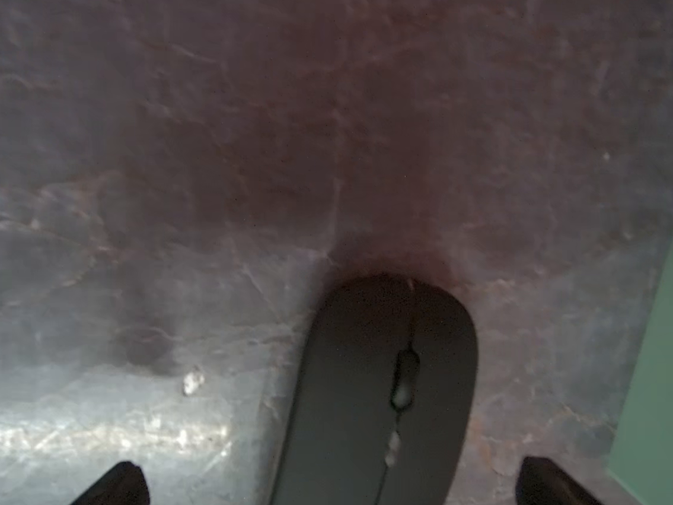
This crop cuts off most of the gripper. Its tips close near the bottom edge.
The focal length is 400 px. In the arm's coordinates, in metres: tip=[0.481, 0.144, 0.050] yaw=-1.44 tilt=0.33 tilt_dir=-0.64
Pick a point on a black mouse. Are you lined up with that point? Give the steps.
Black mouse: pixel (388, 372)
Going straight down, the gripper lands at: (311, 421)
Gap right in the image ≈ 0.024 m
Gap up in the image ≈ 0.012 m
Image right, in the arm's axes = (cos(yaw), sin(yaw)) = (cos(-1.44), sin(-1.44)) = (0.130, -0.991)
Image up, in the arm's axes = (-sin(yaw), cos(yaw)) = (0.991, 0.130)
Move = gap right × image right + gap up × image up = 0.024 × (0.130, -0.991) + 0.012 × (0.991, 0.130) = (0.015, -0.022) m
Target = tip + move = (0.481, 0.144) + (0.015, -0.022) = (0.496, 0.122) m
Distance to move = √(0.015² + (-0.022)²) = 0.027 m
Lined up (within 0.02 m)? 0.027 ≥ 0.02, so no
